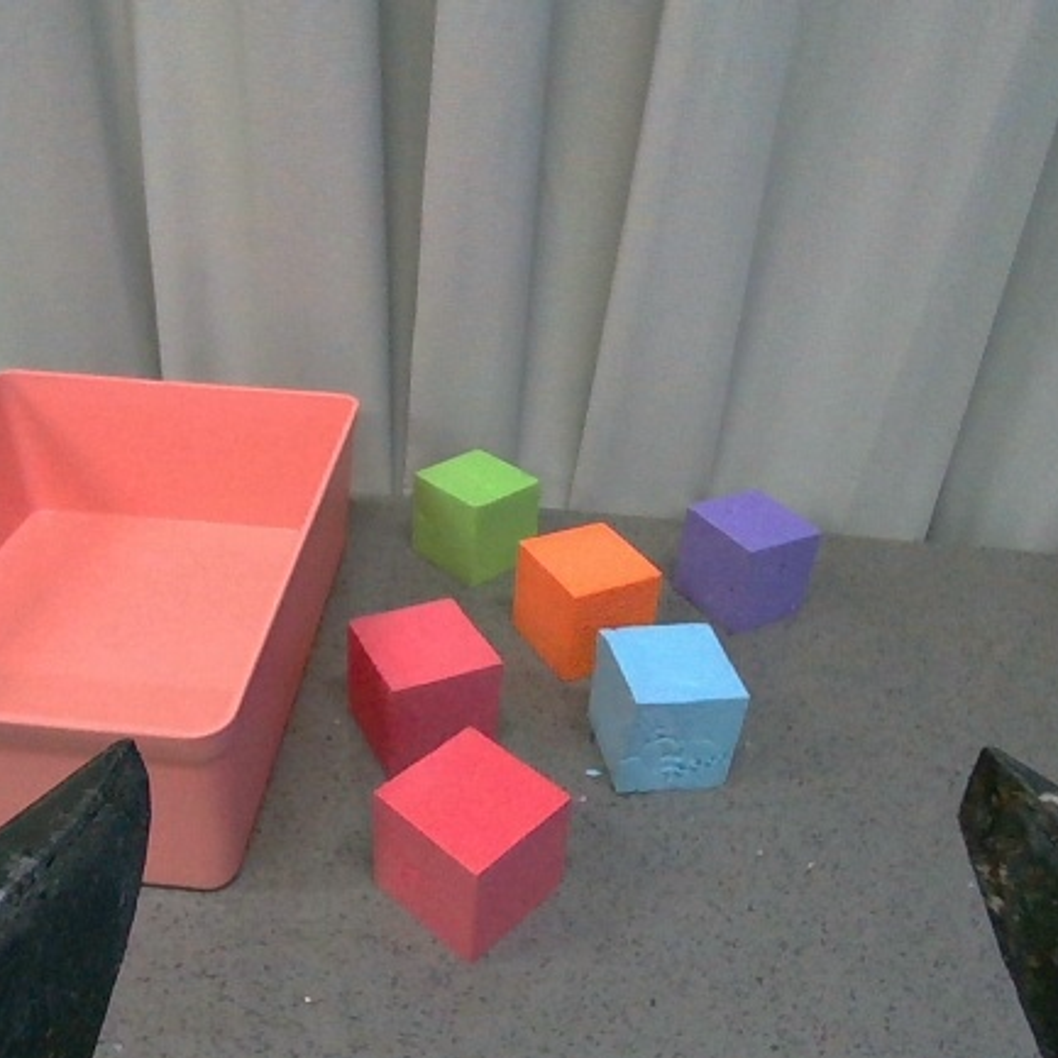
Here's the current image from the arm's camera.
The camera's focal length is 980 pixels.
After spinning the image half a turn, is the purple cube @ (748, 550) on the left-hand side?
Answer:
Yes.
Which way should the purple cube @ (748, 550) slide to get closer to the centre of the photo, right or left?
Answer:
Left.
